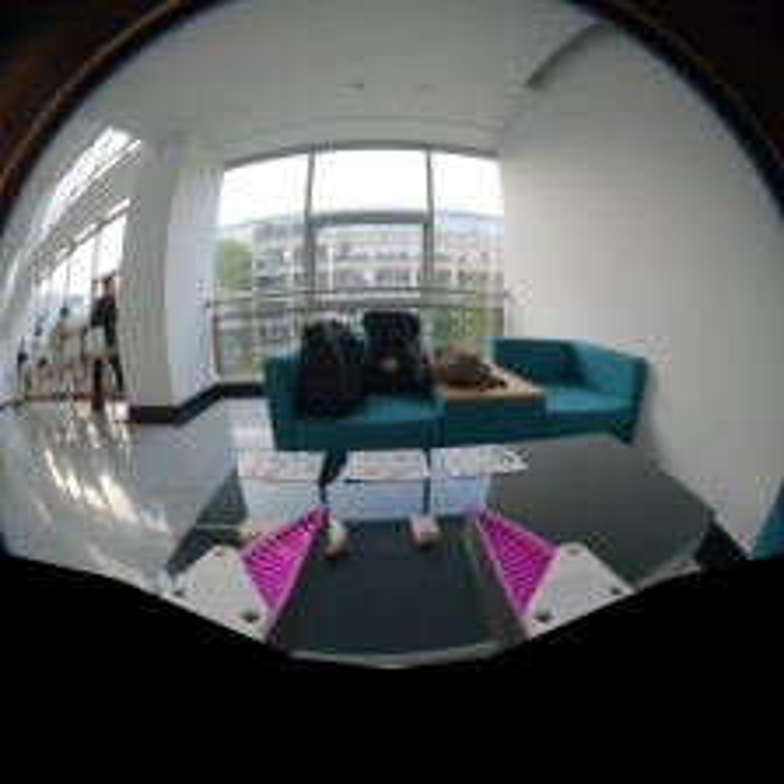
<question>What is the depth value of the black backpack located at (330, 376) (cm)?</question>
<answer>Roughly 115.3 cm.</answer>
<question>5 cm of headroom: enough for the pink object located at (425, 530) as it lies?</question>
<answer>Yes.</answer>
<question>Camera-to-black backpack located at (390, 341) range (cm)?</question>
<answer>Roughly 155.7 cm.</answer>
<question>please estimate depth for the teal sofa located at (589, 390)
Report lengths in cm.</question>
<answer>Roughly 151.2 cm.</answer>
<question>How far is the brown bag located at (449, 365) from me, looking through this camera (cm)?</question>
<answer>Roughly 126.8 cm.</answer>
